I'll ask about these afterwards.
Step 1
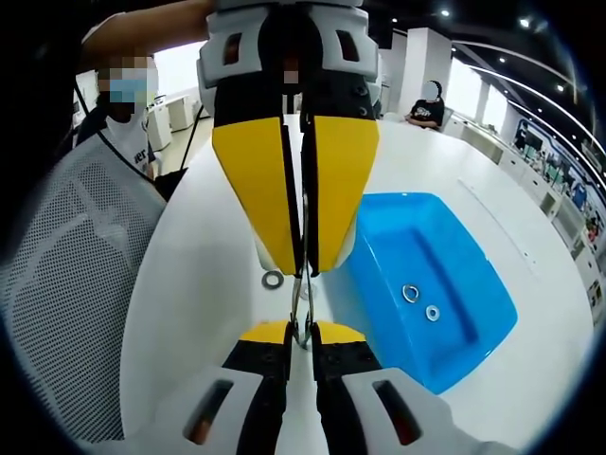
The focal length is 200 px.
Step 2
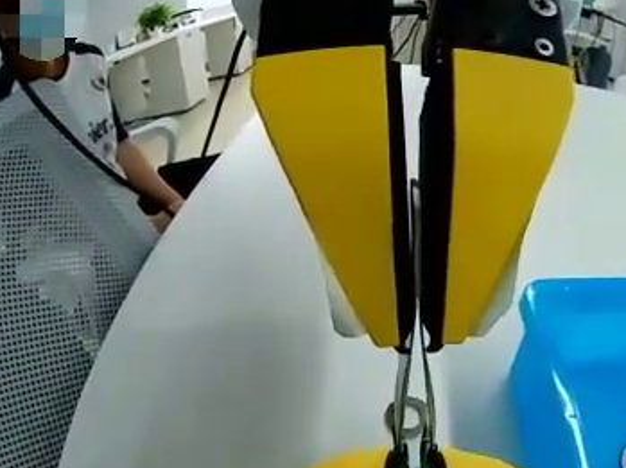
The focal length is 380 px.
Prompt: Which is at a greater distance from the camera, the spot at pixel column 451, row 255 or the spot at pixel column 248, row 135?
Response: The spot at pixel column 248, row 135.

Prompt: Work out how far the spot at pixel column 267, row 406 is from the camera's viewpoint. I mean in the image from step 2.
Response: Around 15.5 cm.

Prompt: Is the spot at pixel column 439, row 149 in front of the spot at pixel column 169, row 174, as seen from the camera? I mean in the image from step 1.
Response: Yes.

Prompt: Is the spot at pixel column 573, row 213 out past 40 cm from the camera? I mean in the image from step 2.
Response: No.

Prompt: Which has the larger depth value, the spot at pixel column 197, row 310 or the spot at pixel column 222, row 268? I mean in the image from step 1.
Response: The spot at pixel column 222, row 268.

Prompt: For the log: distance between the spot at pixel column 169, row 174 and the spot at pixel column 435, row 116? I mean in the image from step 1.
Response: Around 240.2 cm.

